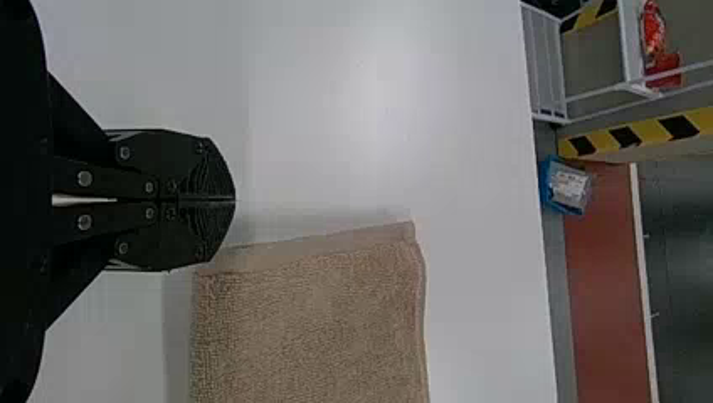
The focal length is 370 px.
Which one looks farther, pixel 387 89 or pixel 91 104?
pixel 387 89

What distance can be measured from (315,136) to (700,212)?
4.021 meters

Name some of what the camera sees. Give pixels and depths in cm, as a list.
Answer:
- towel (311, 328): 23.4 cm

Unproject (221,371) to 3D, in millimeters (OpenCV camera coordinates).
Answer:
(-77, 98, 205)

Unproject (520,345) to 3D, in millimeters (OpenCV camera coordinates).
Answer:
(162, 144, 357)

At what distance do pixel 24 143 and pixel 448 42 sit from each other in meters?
0.326

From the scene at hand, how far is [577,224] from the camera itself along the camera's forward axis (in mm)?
1975

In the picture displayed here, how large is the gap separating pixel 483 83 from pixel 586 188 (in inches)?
66.42

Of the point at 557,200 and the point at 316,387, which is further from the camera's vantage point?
the point at 557,200

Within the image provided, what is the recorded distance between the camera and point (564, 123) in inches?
71.75

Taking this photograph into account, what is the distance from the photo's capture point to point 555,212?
73.46 inches

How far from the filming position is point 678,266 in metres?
2.690

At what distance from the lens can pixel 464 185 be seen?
334 millimetres

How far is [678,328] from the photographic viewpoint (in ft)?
8.524

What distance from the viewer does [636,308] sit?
228.3 centimetres

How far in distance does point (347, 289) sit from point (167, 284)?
0.362 feet

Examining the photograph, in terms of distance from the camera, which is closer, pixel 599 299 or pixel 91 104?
pixel 91 104

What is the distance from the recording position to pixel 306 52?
264mm
